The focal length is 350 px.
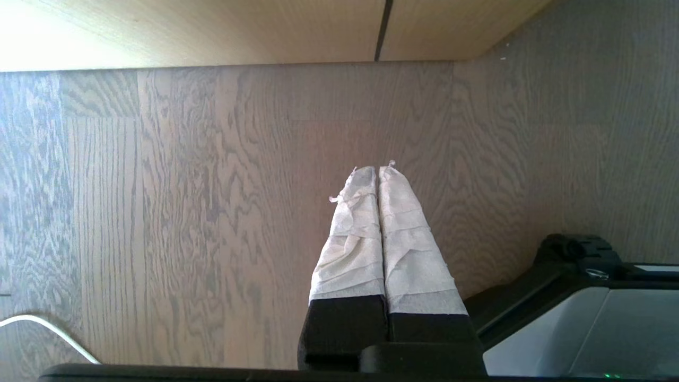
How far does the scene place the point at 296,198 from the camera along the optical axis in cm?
60.9

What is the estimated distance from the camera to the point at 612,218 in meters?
0.594

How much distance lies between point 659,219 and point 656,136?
14.3 centimetres

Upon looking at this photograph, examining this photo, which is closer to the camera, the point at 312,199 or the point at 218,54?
the point at 218,54

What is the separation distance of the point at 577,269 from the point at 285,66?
1.664 ft

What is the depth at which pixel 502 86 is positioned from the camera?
0.571m

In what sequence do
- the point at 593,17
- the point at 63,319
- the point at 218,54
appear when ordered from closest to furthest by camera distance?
1. the point at 218,54
2. the point at 593,17
3. the point at 63,319

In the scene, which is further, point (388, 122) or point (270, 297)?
point (270, 297)

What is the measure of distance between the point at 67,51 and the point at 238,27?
27.6cm

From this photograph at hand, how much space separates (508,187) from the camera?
594 mm

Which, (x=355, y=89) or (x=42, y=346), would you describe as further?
(x=42, y=346)

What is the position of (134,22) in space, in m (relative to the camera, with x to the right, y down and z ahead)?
(-0.224, -0.190, 0.374)

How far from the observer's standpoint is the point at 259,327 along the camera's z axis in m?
0.653

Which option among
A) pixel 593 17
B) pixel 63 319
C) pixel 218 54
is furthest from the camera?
pixel 63 319

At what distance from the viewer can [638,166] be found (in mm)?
581

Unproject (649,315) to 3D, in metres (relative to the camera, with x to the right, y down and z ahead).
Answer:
(0.314, 0.121, 0.347)

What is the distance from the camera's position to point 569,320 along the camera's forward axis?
1.150 feet

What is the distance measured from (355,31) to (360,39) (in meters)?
0.033

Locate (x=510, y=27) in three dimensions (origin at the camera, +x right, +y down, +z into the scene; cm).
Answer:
(20.4, -20.2, 40.8)

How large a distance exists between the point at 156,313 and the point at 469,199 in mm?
621

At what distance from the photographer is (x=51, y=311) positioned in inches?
26.51

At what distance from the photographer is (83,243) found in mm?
646

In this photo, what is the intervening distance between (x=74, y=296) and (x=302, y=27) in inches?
26.27
